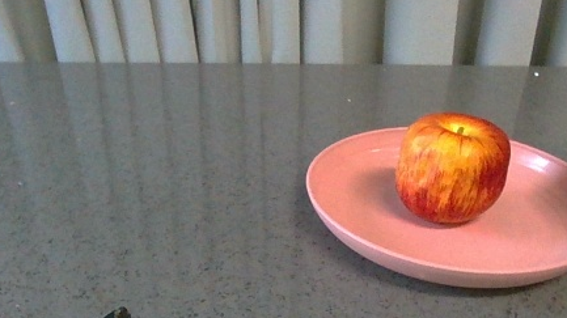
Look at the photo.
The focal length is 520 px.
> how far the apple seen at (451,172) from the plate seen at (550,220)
9.1 centimeters
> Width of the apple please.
6.7 centimeters
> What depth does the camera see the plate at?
34.5 centimeters
